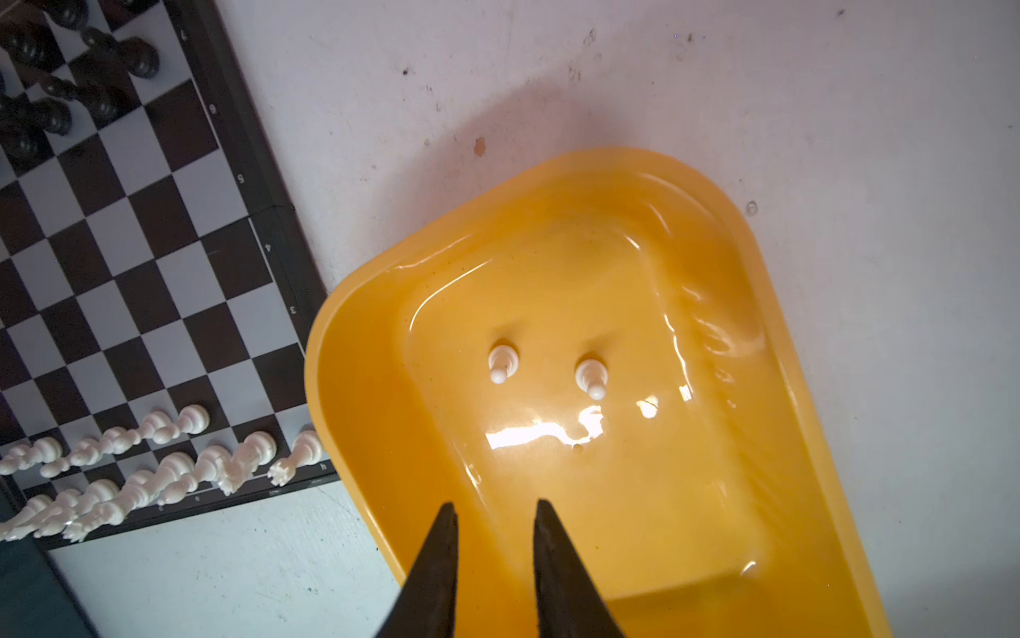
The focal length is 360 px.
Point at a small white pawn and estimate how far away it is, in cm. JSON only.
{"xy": [203, 463], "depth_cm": 20.4}
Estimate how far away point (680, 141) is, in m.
0.16
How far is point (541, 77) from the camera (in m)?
0.16
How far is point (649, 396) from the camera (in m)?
0.18
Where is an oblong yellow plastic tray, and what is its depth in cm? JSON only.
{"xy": [603, 260], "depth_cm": 16.9}
